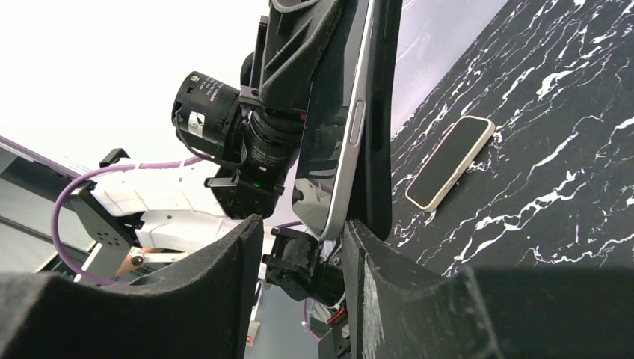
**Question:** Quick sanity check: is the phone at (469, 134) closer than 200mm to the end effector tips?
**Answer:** No

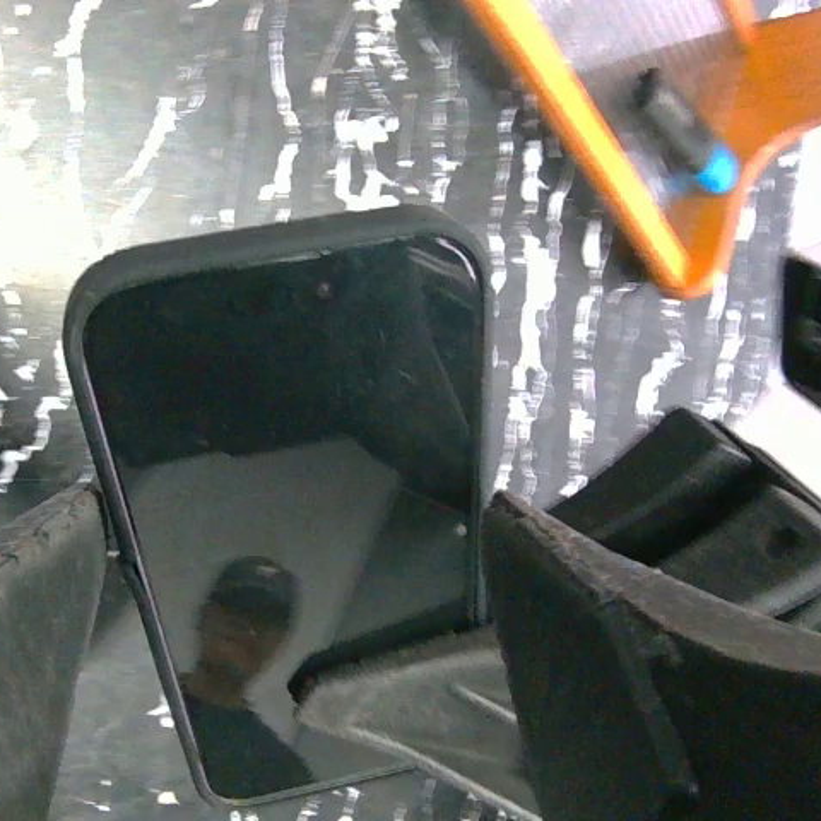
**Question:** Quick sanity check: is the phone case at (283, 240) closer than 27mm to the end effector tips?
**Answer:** No

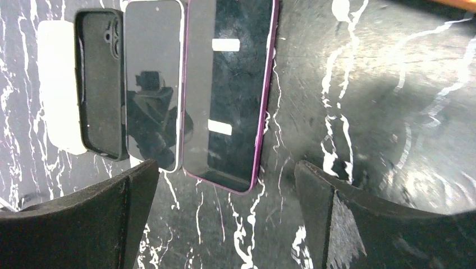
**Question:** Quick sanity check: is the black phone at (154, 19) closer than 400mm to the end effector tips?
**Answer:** Yes

